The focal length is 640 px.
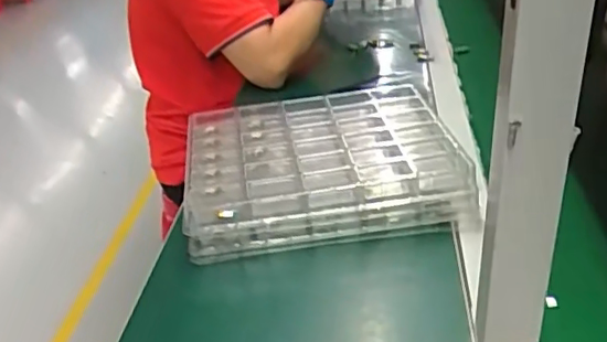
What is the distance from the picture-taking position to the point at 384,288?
603 mm

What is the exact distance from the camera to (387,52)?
1.139 metres

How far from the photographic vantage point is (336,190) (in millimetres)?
644

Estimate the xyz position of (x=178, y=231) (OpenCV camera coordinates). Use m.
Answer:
(-0.120, 0.058, 0.619)

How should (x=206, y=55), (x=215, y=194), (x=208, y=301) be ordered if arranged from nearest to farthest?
(x=208, y=301)
(x=215, y=194)
(x=206, y=55)

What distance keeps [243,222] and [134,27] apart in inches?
23.12

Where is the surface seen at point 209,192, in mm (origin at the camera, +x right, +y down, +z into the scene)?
(-98, 22, 670)

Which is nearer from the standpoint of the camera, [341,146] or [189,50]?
[341,146]

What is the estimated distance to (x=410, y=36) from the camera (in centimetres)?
111.5

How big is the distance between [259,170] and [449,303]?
0.796 ft

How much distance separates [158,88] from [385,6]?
1.581 feet

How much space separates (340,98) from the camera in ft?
2.642

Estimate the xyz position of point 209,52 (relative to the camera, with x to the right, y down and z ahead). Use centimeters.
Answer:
(-14.9, -18.7, 101.4)

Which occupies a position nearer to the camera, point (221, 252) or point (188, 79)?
point (221, 252)

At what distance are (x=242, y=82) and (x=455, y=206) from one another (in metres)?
0.470

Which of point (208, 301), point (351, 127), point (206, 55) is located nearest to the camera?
point (208, 301)

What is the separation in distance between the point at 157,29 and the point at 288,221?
540 mm

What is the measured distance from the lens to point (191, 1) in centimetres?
99.0

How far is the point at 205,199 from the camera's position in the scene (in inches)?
25.81

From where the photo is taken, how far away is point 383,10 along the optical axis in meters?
1.268

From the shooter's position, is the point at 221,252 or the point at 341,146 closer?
the point at 221,252

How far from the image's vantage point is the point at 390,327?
555 mm

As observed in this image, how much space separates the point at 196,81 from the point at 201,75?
0.045 ft
